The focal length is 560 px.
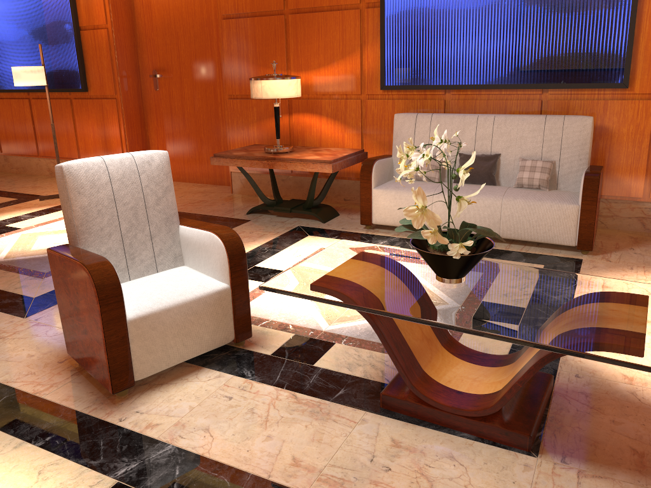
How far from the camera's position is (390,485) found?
1878 millimetres

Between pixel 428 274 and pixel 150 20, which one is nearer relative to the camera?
pixel 428 274

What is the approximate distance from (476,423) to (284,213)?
11.6ft

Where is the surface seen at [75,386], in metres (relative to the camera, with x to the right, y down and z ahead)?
(-1.12, 0.74, 2.53)

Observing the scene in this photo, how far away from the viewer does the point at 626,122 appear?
433 centimetres

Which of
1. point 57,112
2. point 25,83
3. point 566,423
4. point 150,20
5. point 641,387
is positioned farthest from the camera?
point 57,112

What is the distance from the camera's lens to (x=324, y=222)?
5027mm

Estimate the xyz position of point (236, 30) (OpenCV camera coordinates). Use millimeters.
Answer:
(-908, -1946, 5728)

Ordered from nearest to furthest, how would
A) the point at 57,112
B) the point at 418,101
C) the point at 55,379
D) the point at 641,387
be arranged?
the point at 641,387 < the point at 55,379 < the point at 418,101 < the point at 57,112

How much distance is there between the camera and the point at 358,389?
2443 millimetres

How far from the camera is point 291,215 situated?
5318 millimetres

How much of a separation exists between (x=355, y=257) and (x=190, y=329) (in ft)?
2.71

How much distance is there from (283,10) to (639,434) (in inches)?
184

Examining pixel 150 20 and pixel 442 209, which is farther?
pixel 150 20

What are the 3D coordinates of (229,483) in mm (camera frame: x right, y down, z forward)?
(-326, 889, 1907)

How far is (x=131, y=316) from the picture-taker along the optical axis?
2.39 meters

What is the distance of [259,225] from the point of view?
16.5ft

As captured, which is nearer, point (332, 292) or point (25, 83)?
point (332, 292)

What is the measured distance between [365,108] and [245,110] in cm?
136

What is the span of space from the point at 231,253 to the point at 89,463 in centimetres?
105

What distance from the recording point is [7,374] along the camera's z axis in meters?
2.64

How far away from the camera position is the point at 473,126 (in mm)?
4604

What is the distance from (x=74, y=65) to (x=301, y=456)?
20.6 feet
